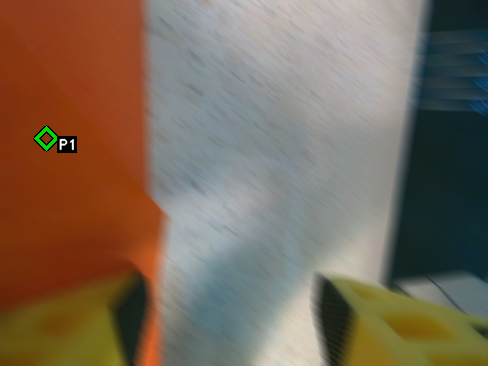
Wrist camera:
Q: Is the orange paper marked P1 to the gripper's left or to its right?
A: The orange paper marked P1? left.
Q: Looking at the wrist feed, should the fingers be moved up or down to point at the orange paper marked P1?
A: Looks like up.
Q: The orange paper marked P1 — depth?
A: About 0.071 m.
